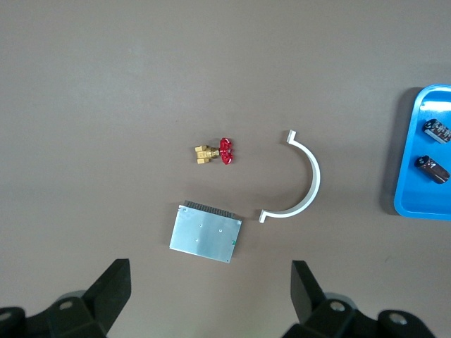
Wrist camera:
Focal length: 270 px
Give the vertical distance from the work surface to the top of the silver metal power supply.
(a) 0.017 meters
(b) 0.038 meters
(b)
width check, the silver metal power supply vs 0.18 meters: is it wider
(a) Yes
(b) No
(b)
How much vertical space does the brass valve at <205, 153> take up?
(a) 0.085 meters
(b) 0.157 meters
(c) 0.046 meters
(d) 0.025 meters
(c)
